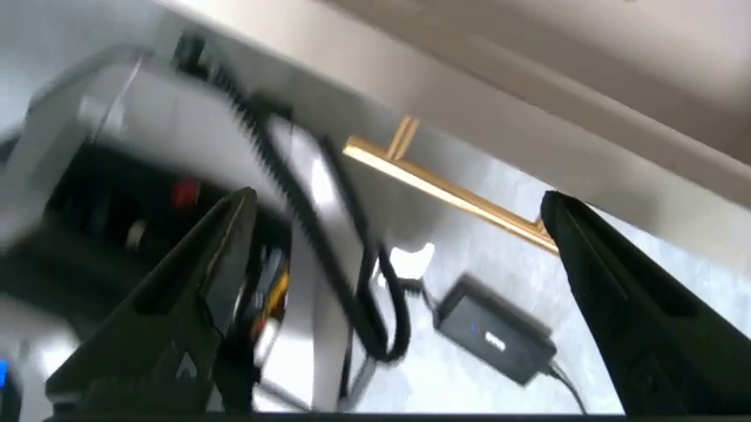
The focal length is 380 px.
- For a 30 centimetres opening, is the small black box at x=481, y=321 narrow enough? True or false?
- true
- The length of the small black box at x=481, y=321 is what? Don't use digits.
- twenty-three centimetres
